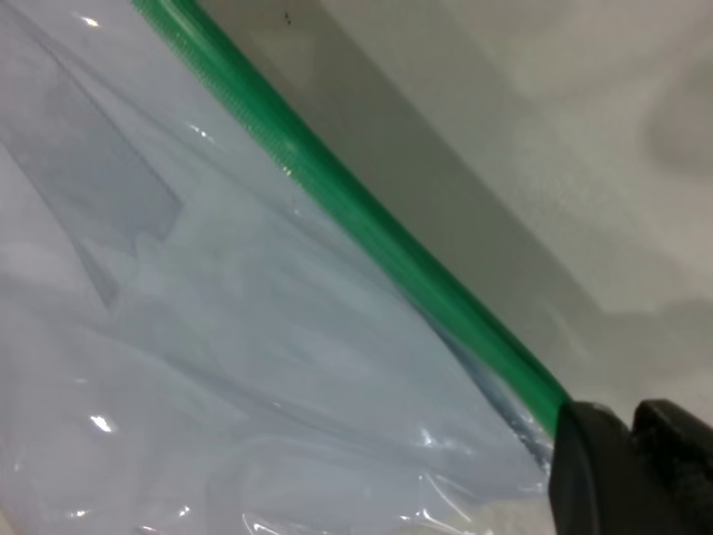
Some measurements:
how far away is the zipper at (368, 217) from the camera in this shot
around 6.0 in

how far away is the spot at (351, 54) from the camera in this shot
around 7.6 in

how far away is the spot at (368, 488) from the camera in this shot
around 9.4 in

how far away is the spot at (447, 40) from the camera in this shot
around 7.2 in

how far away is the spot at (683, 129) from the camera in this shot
around 6.6 in

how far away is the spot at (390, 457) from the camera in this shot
around 9.2 in

